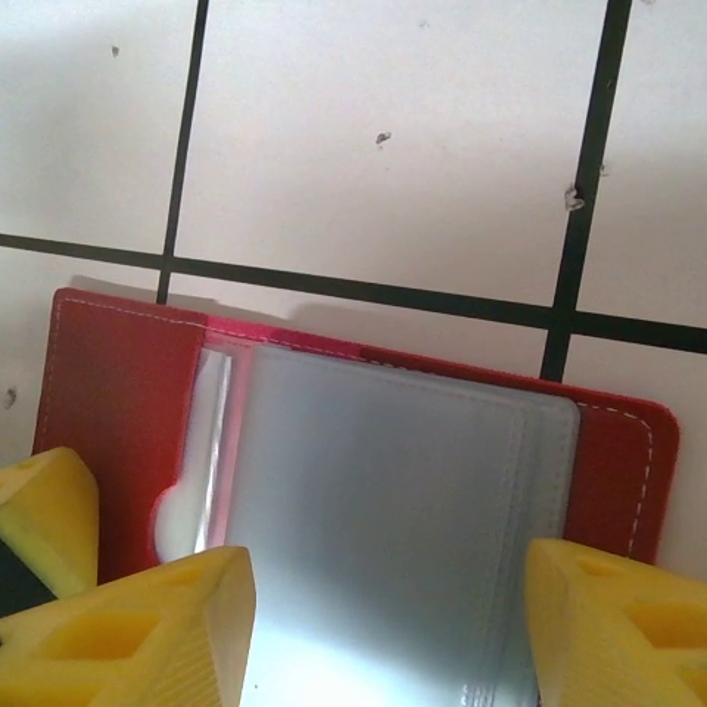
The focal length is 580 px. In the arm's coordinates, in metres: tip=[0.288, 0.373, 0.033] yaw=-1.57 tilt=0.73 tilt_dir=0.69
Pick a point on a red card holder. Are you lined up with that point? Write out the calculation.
Red card holder: pixel (120, 367)
Spot straight below the gripper: (435, 548)
Offset right in the picture ≈ -0.085 m
Offset up in the picture ≈ 0.038 m
Picture right, in the arm's axes = (cos(yaw), sin(yaw)) = (cos(-1.57), sin(-1.57)) = (0.001, -1.000)
Picture up, in the arm's axes = (-sin(yaw), cos(yaw)) = (1.000, 0.001)
Move = offset right × picture right + offset up × picture up = -0.085 × (0.001, -1.000) + 0.038 × (1.000, 0.001) = (0.038, 0.085) m
Target = tip + move = (0.288, 0.373) + (0.038, 0.085) = (0.326, 0.458) m
Length of the move = √(0.038² + 0.085²) = 0.093 m
Lined up (within 0.02 m)? 0.093 ≥ 0.02, so no
